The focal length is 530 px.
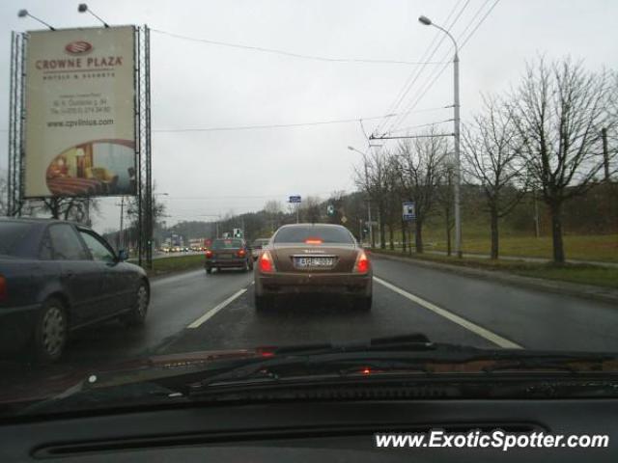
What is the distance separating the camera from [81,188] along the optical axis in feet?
69.5

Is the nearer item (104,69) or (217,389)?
(217,389)

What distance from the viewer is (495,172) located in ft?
71.5

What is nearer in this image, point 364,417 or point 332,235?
point 364,417

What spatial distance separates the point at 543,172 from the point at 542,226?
66.4 meters

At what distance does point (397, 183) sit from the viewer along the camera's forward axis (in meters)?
38.1

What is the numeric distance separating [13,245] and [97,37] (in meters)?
18.5

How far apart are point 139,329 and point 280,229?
3066mm

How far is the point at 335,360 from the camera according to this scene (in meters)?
2.88

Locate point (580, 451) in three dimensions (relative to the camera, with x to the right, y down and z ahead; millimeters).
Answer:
(975, 792, 1907)

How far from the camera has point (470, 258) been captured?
25.4 metres

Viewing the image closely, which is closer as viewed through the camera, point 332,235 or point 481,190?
point 332,235

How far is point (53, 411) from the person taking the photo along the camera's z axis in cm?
225

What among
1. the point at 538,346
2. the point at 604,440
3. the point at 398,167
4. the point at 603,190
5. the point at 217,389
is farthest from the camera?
the point at 398,167

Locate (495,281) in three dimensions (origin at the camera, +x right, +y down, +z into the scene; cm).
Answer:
(552, 147, 1571)

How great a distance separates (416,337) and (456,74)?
22.1 metres

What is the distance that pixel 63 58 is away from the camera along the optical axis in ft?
67.9

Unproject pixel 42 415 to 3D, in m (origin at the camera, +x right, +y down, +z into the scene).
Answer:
(-1.12, 0.77, 2.23)

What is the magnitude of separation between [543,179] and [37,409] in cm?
1826

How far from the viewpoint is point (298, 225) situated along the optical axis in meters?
9.38

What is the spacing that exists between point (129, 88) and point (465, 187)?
15.1 metres

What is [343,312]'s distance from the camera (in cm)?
886

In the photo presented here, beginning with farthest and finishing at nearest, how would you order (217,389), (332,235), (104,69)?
(104,69)
(332,235)
(217,389)
